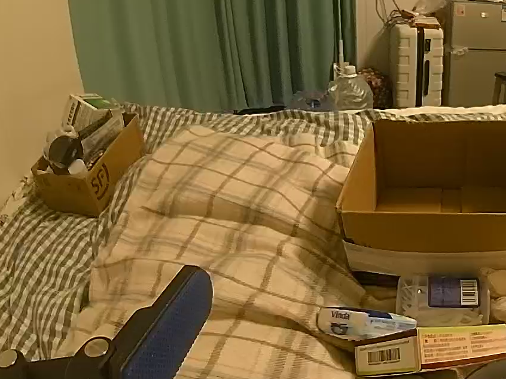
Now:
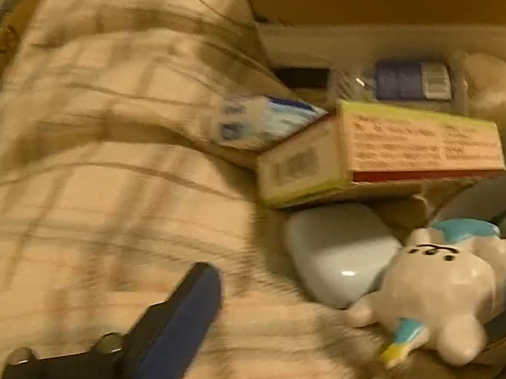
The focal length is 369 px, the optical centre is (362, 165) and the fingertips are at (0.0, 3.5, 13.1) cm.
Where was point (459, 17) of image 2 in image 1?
[487, 246]
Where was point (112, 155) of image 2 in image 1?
[252, 332]
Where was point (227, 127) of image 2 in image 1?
[336, 326]
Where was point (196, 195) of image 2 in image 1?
[318, 367]
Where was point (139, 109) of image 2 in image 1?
[269, 304]
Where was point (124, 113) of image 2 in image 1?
[259, 305]
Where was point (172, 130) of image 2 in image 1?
[295, 321]
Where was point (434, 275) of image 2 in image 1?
out of view
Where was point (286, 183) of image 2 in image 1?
[376, 365]
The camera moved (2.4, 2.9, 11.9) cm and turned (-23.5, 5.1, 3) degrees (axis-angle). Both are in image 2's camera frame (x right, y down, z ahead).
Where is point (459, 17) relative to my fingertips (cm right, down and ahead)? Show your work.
Same point in image 1: (487, 246)
Lens distortion: too large to triangulate
Depth by eye ~ 22.2 cm
Right of the camera ~ 6.4 cm
Down from the camera ~ -9.7 cm
Offset = (right, down, depth) - fingertips = (6.4, -9.7, 22.2) - (0.0, 3.5, 13.1) = (6.4, -13.2, 9.1) cm
Would the fingertips close on that exact spot? no
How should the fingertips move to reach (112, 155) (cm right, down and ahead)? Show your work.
Same point in image 1: (252, 332)
Lens distortion: too large to triangulate
Depth by eye ~ 15.7 cm
Right of the camera ~ -12.7 cm
Down from the camera ~ -0.5 cm
Offset = (right, down, depth) - fingertips = (-12.7, -0.5, 15.7) - (0.0, 3.5, 13.1) = (-12.7, -4.0, 2.6) cm
Would the fingertips close on that exact spot? no
